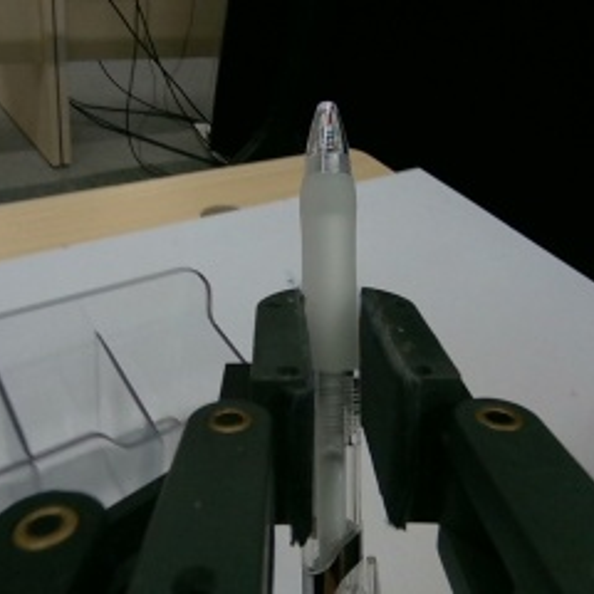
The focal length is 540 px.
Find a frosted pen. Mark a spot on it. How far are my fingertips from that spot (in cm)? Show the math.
Where the fingertips would meet: at (332, 333), depth ≈ 11.4 cm
Frosted pen: at (327, 186), depth ≈ 10.4 cm
Forward = object depth − fingertip depth = 10.4 − 11.4 = -1.0 cm
Right of the fingertips ≈ -0.2 cm
Down from the fingertips ≈ -2.9 cm
Total distance = √(forward² + right² + down²) = √((-1.0)² + (-0.2)² + (-2.9)²) = 3.1 cm
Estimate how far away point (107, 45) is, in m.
1.58
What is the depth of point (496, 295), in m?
0.45
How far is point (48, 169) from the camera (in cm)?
169.3
